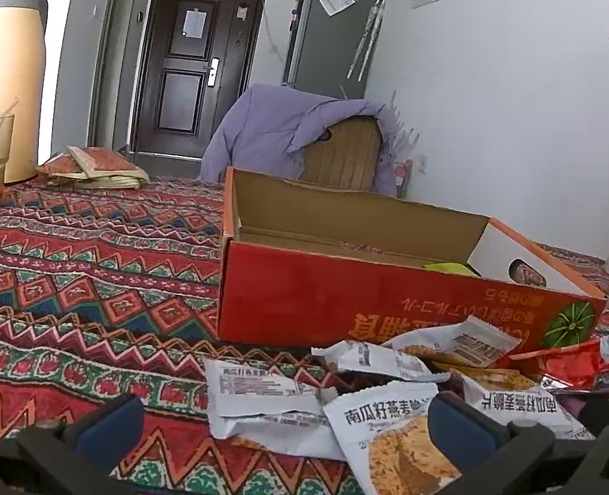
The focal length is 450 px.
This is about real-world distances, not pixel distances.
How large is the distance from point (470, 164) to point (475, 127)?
152 millimetres

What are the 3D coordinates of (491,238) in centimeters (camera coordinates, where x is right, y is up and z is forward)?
(23.2, 1.5, 52.1)

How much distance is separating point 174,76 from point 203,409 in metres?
4.758

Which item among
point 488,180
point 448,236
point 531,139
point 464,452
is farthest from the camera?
point 488,180

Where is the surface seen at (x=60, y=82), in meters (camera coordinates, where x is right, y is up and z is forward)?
(-1.483, 1.054, 2.334)

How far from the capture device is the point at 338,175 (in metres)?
1.277

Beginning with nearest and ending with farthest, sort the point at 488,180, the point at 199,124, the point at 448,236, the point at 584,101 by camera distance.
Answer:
the point at 448,236, the point at 584,101, the point at 488,180, the point at 199,124

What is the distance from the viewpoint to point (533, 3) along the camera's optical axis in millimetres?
1257

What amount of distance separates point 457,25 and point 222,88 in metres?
3.211

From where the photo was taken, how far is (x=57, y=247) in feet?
1.189

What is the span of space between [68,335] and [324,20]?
3094 mm

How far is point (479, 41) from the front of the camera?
161.2cm

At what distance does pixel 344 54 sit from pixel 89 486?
323.8cm

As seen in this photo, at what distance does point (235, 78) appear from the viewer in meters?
4.500

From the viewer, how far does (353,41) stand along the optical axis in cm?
292.2

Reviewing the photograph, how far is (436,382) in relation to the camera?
222 mm

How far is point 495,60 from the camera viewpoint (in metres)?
1.504

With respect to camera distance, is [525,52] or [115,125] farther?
[115,125]

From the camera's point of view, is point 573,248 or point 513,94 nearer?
point 573,248

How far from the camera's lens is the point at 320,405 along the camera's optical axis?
8.47 inches

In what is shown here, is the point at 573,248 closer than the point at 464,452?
No

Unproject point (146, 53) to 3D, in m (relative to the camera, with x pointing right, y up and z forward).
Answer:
(-1.643, 2.091, 4.217)

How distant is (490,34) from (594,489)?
1.867m
